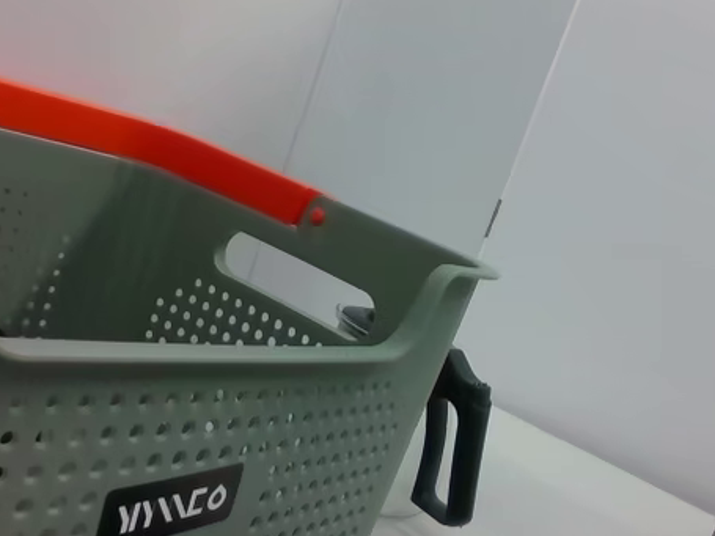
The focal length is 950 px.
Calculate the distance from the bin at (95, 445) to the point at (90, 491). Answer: 1.5 centimetres
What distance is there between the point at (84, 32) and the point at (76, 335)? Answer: 16.7 centimetres
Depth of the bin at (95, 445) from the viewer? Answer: 26.5 centimetres
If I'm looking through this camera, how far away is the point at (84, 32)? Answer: 52.3 centimetres
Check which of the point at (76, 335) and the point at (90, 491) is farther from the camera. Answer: the point at (76, 335)
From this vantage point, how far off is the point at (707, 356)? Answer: 92.7 centimetres
